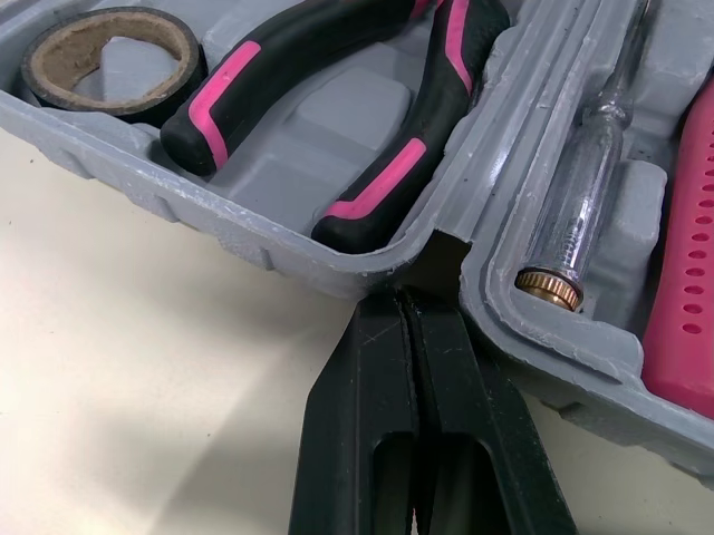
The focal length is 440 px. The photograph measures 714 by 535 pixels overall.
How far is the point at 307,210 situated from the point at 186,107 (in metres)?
0.033

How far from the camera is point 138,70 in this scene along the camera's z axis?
0.110 meters

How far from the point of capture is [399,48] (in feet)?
0.421

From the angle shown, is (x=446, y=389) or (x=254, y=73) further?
(x=254, y=73)

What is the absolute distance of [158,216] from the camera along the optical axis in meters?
0.103

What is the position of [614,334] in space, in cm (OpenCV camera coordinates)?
(4.1, 1.1, 6.9)

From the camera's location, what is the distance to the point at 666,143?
0.368 ft

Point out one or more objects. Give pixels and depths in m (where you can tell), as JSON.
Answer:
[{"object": "tape roll", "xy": [183, 83], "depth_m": 0.103}, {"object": "pliers", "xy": [413, 145], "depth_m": 0.097}, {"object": "pink bit rack", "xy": [687, 279], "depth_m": 0.080}, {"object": "clear-handled tester screwdriver", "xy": [580, 213]}]

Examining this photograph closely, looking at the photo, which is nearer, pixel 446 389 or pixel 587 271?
pixel 446 389

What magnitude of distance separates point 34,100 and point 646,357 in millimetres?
143

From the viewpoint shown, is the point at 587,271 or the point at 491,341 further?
the point at 587,271

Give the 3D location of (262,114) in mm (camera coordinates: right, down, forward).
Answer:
(-24, -38, 110)

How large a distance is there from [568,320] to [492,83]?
0.059 m

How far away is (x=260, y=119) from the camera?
114 millimetres

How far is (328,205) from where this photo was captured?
0.098 metres

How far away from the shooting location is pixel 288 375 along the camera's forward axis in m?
0.094

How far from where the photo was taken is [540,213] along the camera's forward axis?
3.55 inches

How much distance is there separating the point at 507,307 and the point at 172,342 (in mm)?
71
